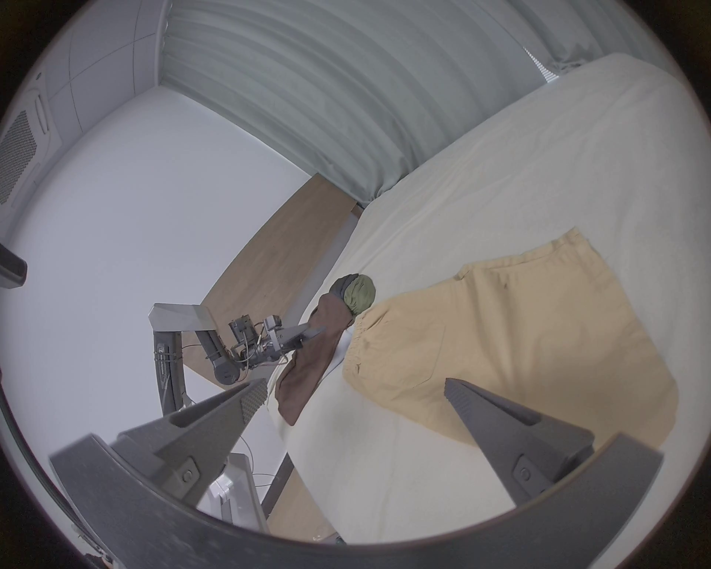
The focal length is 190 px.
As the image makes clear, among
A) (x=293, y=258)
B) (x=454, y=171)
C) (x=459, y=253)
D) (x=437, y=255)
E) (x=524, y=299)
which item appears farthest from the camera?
(x=293, y=258)

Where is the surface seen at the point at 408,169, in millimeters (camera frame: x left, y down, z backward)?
(-343, -734, -1076)

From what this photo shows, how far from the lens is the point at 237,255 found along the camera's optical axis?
97.1 centimetres

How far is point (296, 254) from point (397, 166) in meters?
0.837

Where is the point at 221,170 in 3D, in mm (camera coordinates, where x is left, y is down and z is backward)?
(899, -778, -1013)

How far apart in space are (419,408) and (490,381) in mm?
95

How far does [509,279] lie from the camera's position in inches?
8.89

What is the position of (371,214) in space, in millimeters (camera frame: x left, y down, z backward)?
(-108, -442, -1156)

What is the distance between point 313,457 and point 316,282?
0.904m

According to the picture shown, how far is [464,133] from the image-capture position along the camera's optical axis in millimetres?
770

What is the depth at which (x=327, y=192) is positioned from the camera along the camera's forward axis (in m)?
1.327

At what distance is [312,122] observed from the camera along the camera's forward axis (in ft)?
3.320

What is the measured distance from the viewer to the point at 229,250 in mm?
956

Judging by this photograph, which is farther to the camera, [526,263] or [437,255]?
[437,255]

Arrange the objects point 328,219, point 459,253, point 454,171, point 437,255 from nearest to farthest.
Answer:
point 459,253
point 437,255
point 454,171
point 328,219

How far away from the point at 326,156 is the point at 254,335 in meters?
1.321

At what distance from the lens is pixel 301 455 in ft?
1.160

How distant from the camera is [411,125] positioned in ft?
2.815

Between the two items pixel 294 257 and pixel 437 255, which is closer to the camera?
pixel 437 255

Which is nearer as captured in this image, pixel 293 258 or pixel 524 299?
pixel 524 299

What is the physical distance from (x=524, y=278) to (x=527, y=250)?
2.13 inches

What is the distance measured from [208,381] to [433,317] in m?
1.046

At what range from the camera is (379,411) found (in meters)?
0.293
